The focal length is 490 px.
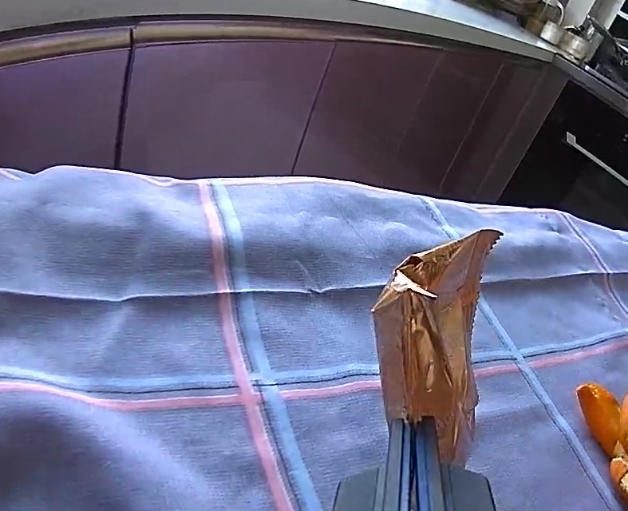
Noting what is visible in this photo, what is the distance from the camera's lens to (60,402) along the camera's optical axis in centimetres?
16.7

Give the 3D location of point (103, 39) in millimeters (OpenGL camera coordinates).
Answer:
(-229, 227, -449)

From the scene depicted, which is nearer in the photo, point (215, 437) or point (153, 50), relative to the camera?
point (215, 437)

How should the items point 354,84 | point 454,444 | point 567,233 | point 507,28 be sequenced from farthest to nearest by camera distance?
point 507,28, point 354,84, point 567,233, point 454,444

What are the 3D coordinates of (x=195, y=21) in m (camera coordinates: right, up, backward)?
(-0.147, 0.271, -0.520)

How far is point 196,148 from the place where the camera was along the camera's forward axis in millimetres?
646

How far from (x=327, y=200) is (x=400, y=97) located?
2.290 feet

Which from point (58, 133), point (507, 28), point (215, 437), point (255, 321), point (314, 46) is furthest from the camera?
point (507, 28)

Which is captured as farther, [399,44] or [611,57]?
[611,57]

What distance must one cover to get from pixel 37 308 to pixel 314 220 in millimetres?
169

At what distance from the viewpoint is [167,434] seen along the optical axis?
7.13 inches

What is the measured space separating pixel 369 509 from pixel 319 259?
0.204 metres

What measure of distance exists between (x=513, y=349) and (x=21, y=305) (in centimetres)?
27.6

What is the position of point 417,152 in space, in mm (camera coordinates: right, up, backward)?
(242, 251, -1149)

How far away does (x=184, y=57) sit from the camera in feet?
1.771

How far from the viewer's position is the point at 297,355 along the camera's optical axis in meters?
0.234

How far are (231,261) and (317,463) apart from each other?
0.381 feet

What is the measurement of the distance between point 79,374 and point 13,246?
7.9cm

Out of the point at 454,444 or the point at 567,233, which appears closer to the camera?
the point at 454,444

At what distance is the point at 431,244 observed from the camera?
1.066 ft

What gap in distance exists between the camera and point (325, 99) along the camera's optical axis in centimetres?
78.4

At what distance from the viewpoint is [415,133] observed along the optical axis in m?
1.082

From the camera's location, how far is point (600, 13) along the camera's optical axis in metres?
1.561
